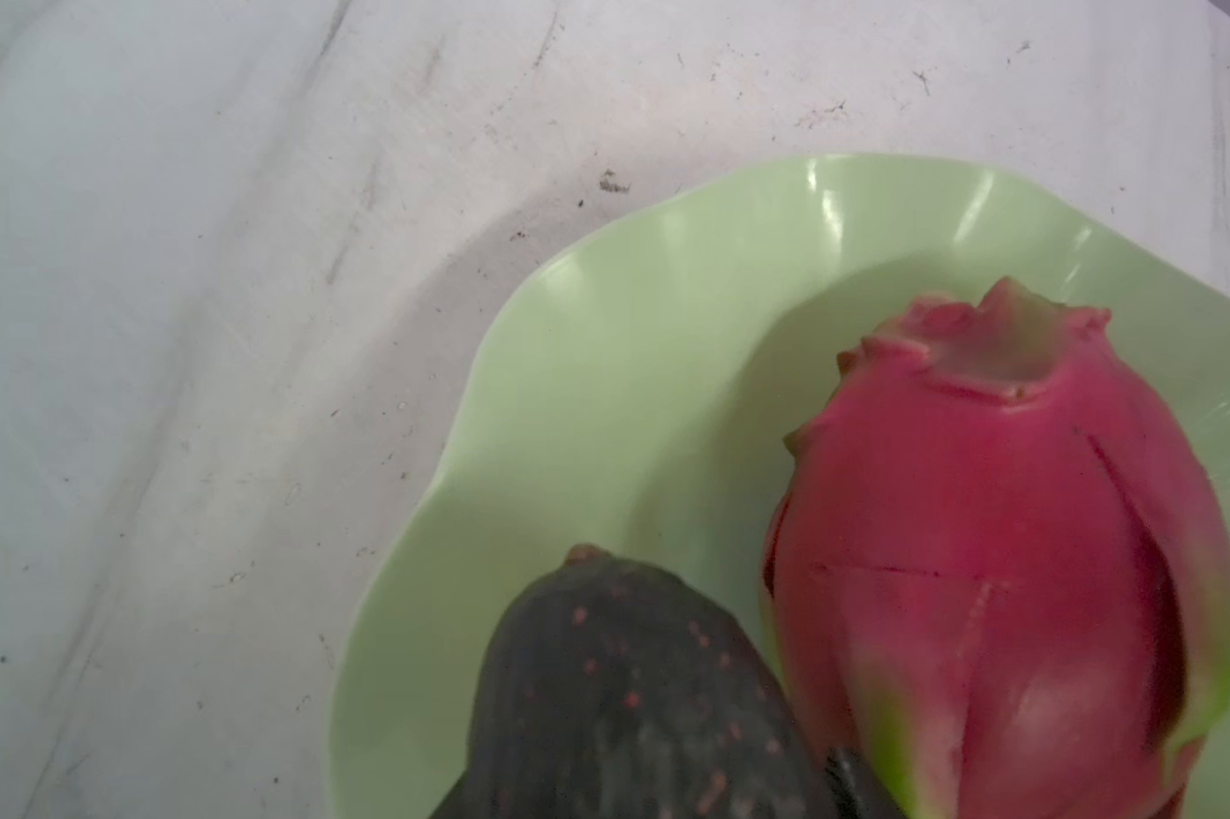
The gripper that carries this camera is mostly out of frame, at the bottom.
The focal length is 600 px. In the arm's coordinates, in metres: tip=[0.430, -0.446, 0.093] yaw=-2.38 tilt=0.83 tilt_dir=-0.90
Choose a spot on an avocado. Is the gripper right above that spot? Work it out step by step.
Avocado: pixel (637, 754)
Where the gripper would land: (670, 793)
Error right in the picture ≈ -0.007 m
Error up in the picture ≈ 0.008 m
Picture right, in the arm's axes = (cos(yaw), sin(yaw)) = (cos(-2.38), sin(-2.38)) = (-0.724, -0.690)
Picture up, in the arm's axes = (-sin(yaw), cos(yaw)) = (0.690, -0.724)
Move = error right * picture right + error up * picture up = -0.007 * (-0.724, -0.690) + 0.008 * (0.690, -0.724) = (0.011, -0.001) m
Target = tip + move = (0.430, -0.446) + (0.011, -0.001) = (0.441, -0.447) m
Length of the move = sqrt(0.011^2 + (-0.001)^2) = 0.011 m
Lined up (within 0.02 m)? 0.011 < 0.02, so yes
